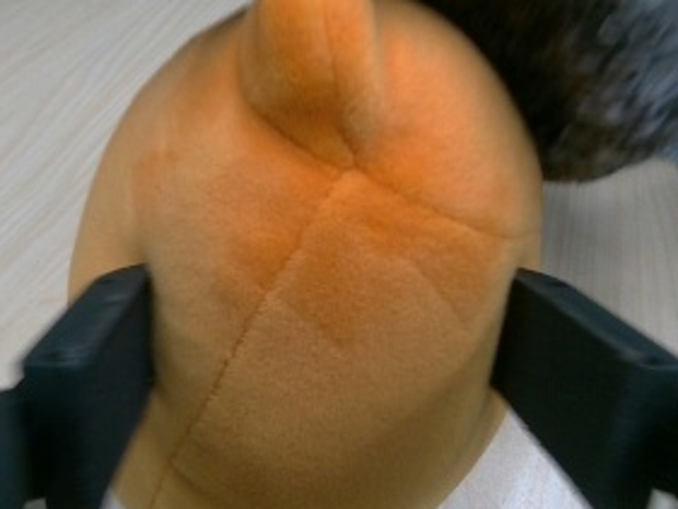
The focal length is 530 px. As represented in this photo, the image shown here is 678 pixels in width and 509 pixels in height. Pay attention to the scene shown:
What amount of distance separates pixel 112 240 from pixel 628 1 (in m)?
0.110

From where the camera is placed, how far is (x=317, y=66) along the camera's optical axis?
72 millimetres

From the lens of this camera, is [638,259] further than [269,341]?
Yes

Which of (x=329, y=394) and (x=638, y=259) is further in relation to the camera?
(x=638, y=259)

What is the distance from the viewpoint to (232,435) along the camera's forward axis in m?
0.080

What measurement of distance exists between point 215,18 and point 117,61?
91mm

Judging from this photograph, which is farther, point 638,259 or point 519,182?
point 638,259

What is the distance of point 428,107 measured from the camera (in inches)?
3.19

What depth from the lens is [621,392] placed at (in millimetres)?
72

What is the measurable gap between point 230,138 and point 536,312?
56 mm

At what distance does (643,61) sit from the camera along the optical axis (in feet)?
0.388

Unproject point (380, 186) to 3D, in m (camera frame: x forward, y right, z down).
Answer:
(0.078, 0.006, -0.010)

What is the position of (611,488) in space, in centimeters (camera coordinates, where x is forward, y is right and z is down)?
(7.6, 3.7, 3.2)

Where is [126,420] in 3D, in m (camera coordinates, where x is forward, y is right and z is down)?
(0.075, -0.032, 0.025)

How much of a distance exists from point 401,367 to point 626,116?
0.278 ft

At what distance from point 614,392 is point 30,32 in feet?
1.540

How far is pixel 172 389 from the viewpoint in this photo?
0.271ft

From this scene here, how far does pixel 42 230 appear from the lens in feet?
0.785

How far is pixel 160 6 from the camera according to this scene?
0.423 meters

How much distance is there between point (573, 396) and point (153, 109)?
0.081 metres

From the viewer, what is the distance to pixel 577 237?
243 millimetres
